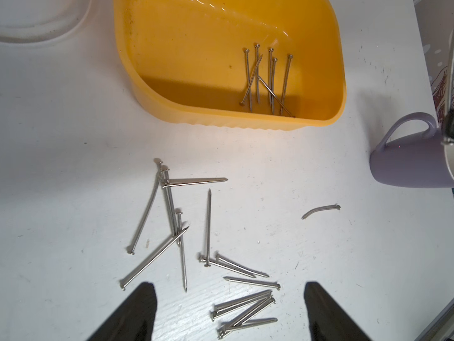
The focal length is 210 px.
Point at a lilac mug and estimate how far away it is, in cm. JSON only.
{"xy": [411, 162], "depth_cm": 30.3}
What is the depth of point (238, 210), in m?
0.24
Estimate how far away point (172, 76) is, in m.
0.22
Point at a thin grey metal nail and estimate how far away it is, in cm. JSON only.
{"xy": [126, 280], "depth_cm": 18.8}
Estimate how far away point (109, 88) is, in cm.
19.8
